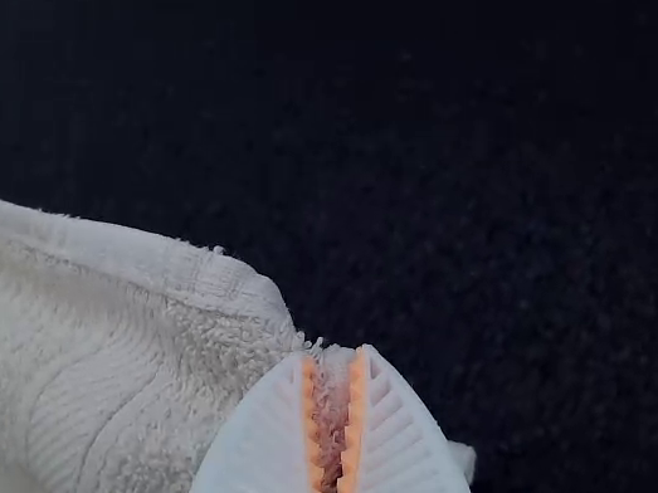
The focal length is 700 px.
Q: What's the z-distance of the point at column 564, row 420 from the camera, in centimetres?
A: 18.2 centimetres
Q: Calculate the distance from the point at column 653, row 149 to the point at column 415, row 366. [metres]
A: 0.115 metres
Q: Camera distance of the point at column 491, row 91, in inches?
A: 9.9 inches
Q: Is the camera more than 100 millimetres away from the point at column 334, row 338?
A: yep
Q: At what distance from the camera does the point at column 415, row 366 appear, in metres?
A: 0.204 metres
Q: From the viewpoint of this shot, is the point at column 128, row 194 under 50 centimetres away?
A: yep
